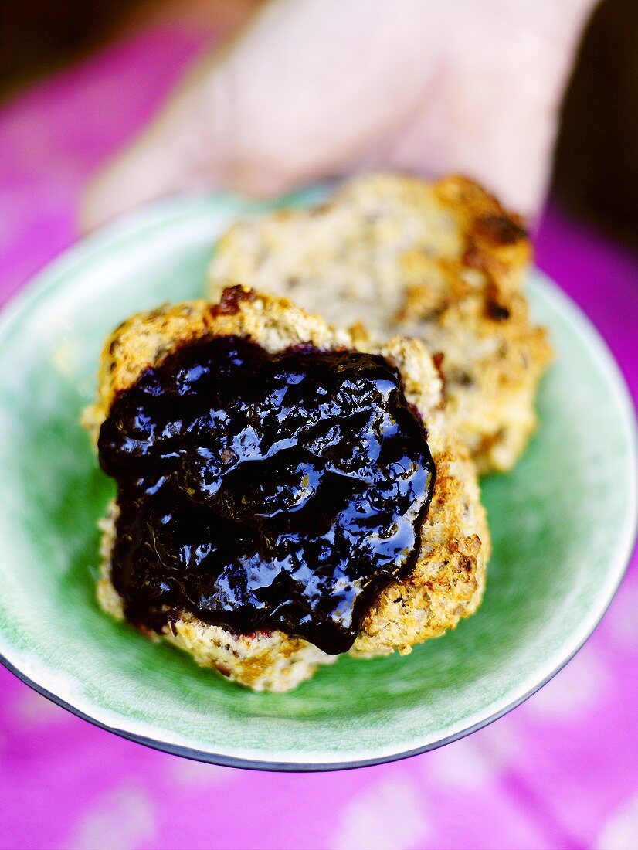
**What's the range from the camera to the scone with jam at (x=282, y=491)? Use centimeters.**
Roughly 19.0 cm.

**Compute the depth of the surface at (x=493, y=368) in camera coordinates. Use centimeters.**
24.3 cm, roughly.

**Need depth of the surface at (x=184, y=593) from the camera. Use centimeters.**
Close to 19.9 cm.

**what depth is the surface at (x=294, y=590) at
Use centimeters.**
About 19.1 cm from the camera.

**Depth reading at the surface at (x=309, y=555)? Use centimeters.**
I'd say 19.0 cm.

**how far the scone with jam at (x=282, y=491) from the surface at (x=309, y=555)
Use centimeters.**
roughly 1.2 cm

